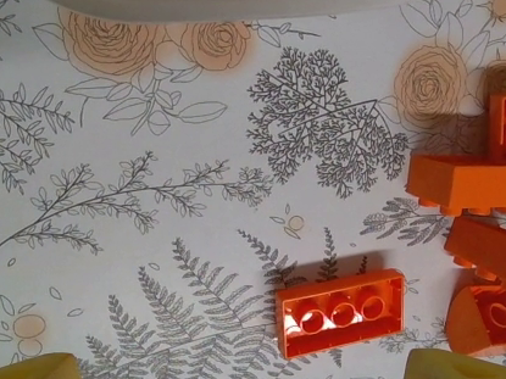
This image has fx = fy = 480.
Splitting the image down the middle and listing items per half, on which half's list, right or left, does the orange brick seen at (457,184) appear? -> right
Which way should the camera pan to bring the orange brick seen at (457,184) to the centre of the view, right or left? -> right
